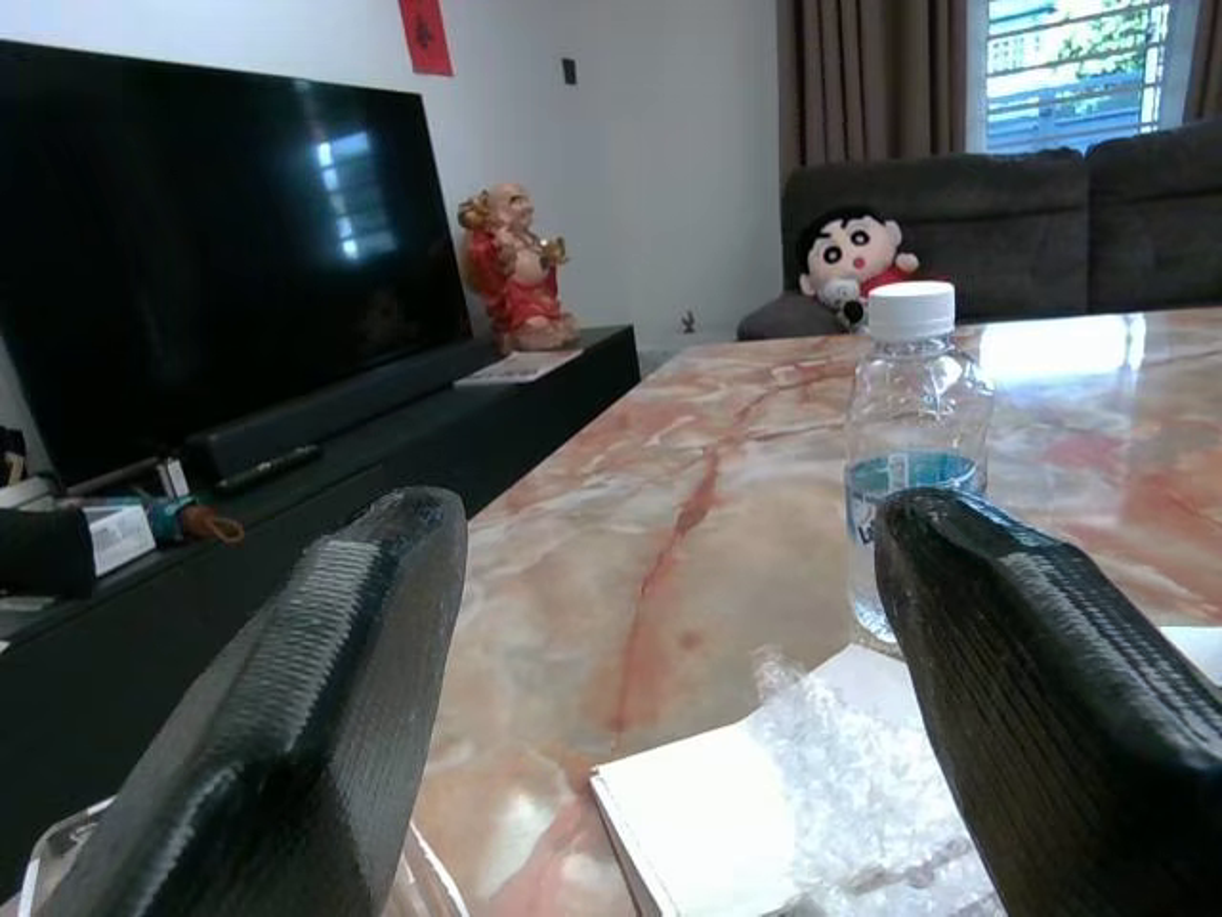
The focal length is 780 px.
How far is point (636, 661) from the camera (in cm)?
31.7
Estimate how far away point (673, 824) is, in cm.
21.4
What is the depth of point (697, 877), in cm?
19.3
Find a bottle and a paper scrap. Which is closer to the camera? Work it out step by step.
Bottle: at (917, 449), depth ≈ 27.2 cm
Paper scrap: at (707, 822), depth ≈ 21.1 cm
Comparison: 21.1 < 27.2
Closer to the camera: paper scrap
